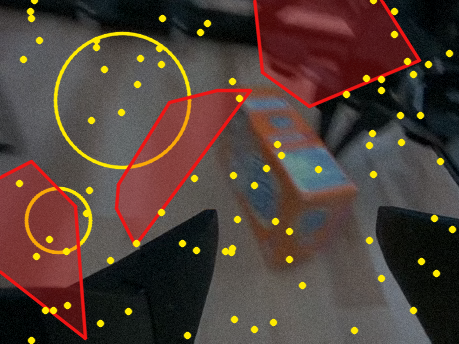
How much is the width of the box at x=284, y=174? 11.9 cm.
